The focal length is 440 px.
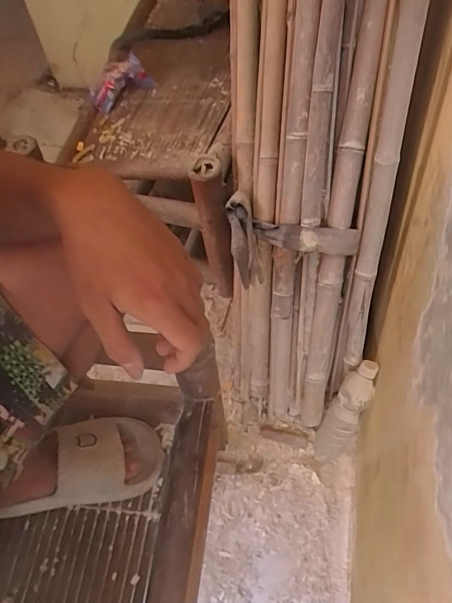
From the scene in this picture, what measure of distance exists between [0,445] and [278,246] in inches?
21.24

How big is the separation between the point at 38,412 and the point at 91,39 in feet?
5.283

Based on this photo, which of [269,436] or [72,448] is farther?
[269,436]

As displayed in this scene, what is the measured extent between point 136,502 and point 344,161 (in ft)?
2.017

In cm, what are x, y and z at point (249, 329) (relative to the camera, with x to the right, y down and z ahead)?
(4.9, 5.8, 91.0)

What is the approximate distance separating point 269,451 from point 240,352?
0.723 feet

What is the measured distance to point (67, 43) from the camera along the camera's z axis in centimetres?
164.9

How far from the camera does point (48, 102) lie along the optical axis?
1768 millimetres

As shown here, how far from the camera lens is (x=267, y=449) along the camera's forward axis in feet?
3.122

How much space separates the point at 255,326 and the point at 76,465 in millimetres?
444

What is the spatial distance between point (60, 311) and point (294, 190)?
1.552ft

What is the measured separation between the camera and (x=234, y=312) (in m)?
1.111

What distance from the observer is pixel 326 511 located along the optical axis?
879mm

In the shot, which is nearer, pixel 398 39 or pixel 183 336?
pixel 183 336

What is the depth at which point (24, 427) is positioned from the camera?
43.8cm

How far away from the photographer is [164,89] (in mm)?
1100

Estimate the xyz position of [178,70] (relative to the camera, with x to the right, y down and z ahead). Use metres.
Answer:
(-0.122, -0.595, 1.143)

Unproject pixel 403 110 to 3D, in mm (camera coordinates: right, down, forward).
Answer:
(258, -278, 646)

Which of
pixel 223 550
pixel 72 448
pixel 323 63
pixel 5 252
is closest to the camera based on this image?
pixel 5 252

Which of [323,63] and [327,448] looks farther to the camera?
[327,448]

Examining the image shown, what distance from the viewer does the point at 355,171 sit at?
0.738 meters

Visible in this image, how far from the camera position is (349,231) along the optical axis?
77.5 centimetres

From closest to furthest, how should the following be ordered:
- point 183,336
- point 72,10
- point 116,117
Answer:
point 183,336, point 116,117, point 72,10
